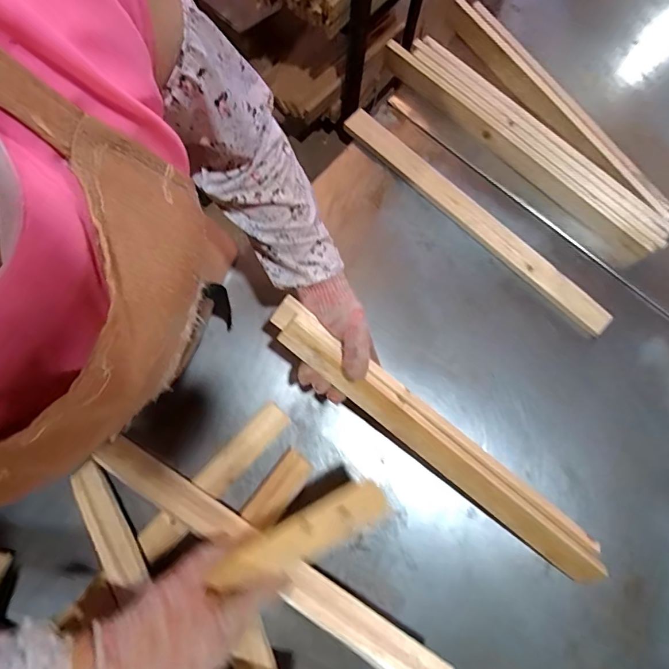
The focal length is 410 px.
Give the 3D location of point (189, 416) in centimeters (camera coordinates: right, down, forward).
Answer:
(-19.7, 11.2, 56.3)

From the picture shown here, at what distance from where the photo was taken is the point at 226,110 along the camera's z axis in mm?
310

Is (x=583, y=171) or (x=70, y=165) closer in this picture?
(x=70, y=165)

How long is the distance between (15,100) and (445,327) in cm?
52.7

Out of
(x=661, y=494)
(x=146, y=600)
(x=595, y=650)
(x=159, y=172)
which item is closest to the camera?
(x=159, y=172)

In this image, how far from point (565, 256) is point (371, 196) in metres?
0.304

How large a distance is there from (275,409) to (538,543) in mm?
370

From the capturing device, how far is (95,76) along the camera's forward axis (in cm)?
16.8

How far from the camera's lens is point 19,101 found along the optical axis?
0.154 metres

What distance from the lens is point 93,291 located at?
0.190 metres

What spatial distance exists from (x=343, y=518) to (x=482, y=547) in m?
0.236

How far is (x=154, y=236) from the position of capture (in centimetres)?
23.2

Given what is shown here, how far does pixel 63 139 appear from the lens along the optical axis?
0.563ft

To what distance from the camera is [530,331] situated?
1.940 ft

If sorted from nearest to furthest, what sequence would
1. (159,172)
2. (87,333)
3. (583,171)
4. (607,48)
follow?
(87,333) < (159,172) < (583,171) < (607,48)

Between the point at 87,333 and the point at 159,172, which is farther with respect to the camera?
the point at 159,172

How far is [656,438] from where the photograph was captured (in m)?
0.573

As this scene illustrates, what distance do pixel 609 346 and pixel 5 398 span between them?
0.670 metres

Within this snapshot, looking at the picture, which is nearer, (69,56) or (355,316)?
(69,56)

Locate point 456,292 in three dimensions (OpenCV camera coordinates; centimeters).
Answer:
(17.8, -6.1, 60.4)

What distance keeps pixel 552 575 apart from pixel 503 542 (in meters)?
0.070

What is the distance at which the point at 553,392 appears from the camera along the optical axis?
582 millimetres

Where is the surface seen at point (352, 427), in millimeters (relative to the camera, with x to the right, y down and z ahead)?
(25, 129, 571)
